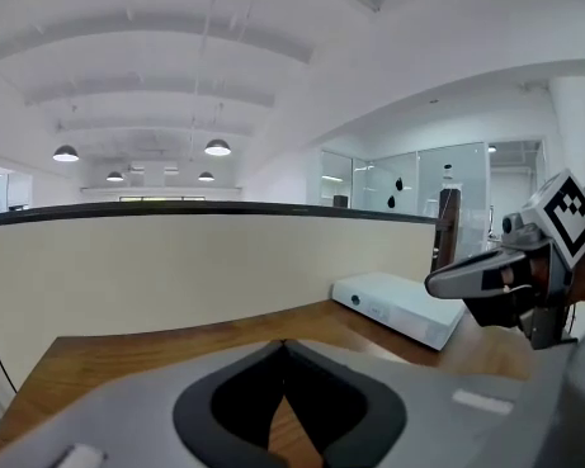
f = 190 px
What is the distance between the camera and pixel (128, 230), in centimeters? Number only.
29.8
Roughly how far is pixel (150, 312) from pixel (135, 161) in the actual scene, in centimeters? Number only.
586.2
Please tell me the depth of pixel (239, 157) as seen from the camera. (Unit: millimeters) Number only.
5286
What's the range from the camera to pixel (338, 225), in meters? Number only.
0.563
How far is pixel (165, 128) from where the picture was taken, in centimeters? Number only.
353.8
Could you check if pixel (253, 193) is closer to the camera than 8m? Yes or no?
yes
